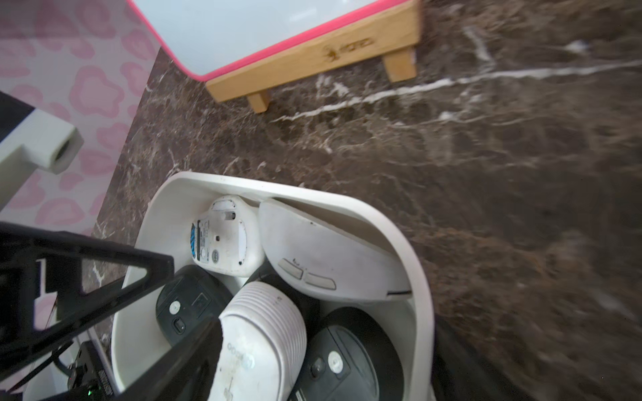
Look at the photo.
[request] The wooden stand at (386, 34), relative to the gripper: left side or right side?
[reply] right
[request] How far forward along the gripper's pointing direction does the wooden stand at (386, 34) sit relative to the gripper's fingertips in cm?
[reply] 10 cm
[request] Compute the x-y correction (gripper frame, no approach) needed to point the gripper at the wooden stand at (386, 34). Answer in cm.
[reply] right by 4 cm, up by 11 cm
